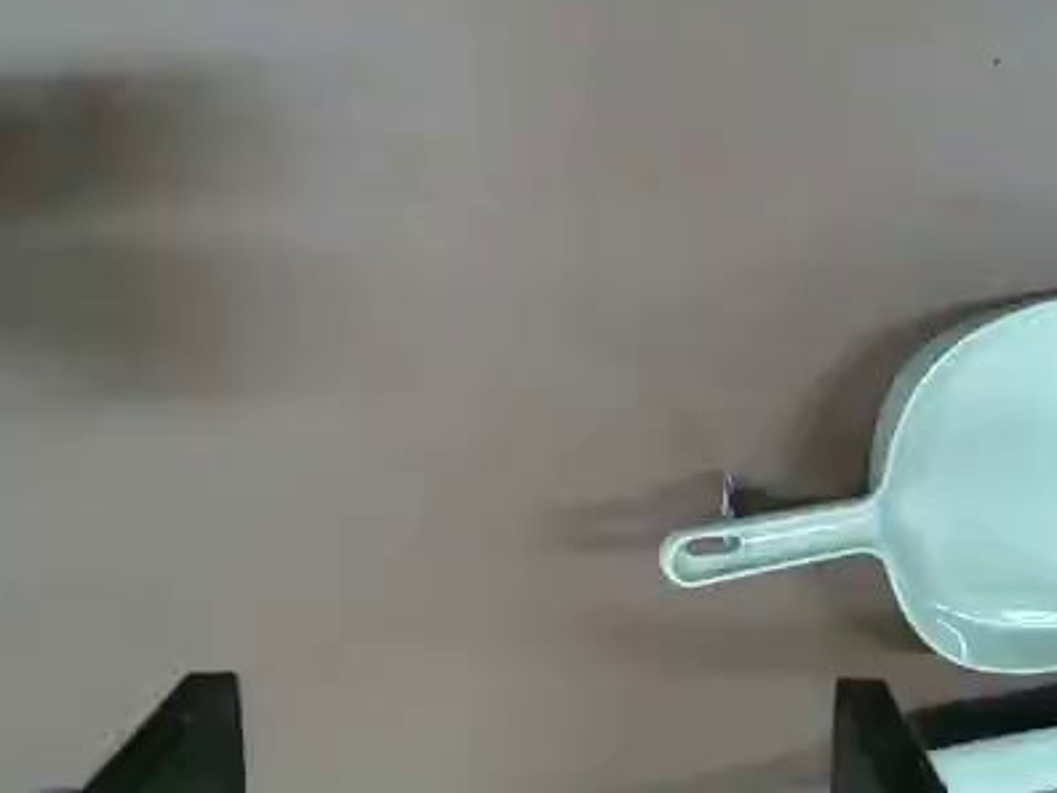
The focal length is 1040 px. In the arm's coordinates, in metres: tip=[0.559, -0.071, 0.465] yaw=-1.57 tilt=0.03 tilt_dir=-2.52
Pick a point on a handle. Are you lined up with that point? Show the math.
Handle: pixel (770, 543)
Where the gripper would land: (586, 327)
Error right in the picture: about 0.104 m
Error up in the picture: about -0.118 m
Picture right, in the arm's axes = (cos(yaw), sin(yaw)) = (cos(-1.57), sin(-1.57)) = (0.001, -1.000)
Picture up, in the arm's axes = (-sin(yaw), cos(yaw)) = (1.000, 0.001)
Move = error right * picture right + error up * picture up = 0.104 * (0.001, -1.000) + (-0.118) * (1.000, 0.001) = (-0.118, -0.104) m
Goal = tip + move = (0.559, -0.071) + (-0.118, -0.104) = (0.441, -0.175) m
Length of the move = sqrt((-0.118)^2 + (-0.104)^2) = 0.157 m
Lined up (within 0.02 m)? 0.157 >= 0.02, so no
